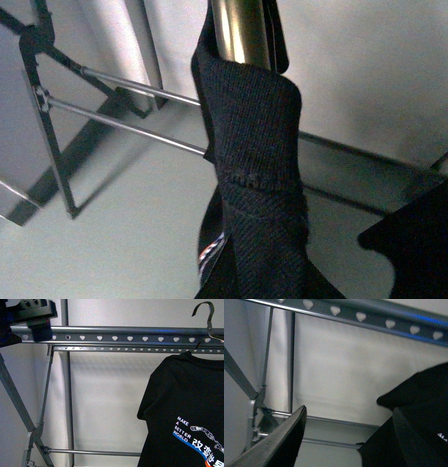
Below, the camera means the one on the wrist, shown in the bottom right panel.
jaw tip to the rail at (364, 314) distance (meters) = 0.26
